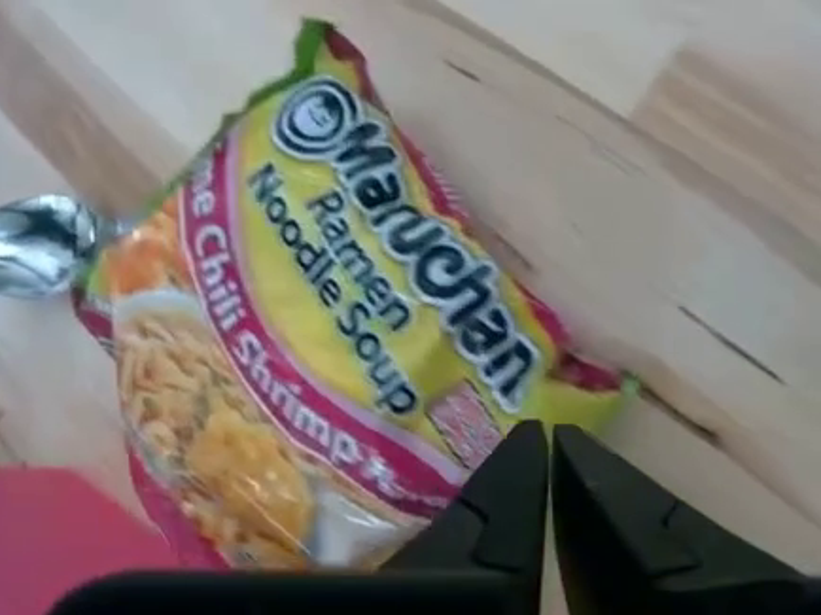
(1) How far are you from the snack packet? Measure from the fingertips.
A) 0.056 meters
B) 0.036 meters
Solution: A
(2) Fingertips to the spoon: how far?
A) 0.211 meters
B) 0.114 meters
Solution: A
